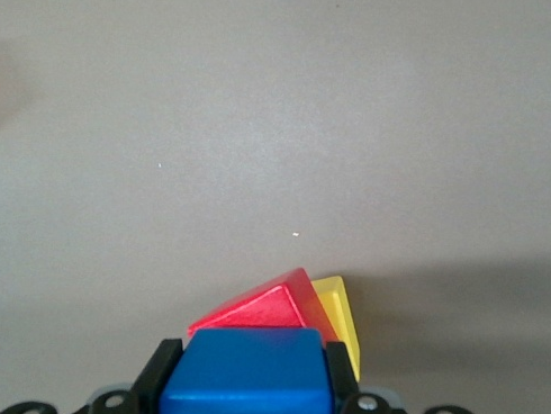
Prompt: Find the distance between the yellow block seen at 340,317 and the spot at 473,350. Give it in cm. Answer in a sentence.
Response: The estimated distance from the spot at 473,350 to the yellow block seen at 340,317 is 9.3 centimetres.

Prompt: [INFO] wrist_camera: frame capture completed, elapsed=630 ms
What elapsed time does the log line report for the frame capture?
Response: The log line reports an elapsed time of 630 ms.

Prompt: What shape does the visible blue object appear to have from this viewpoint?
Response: It appears to be a roughly four-sided block that narrows towards its far edge.

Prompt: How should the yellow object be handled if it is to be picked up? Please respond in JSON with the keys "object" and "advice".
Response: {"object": "yellow object", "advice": "Approach slowly, avoid knocking the neighbouring objects, and grip it gently but firmly by its sides."}

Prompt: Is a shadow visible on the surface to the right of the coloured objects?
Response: Yes, a shadow is visible.

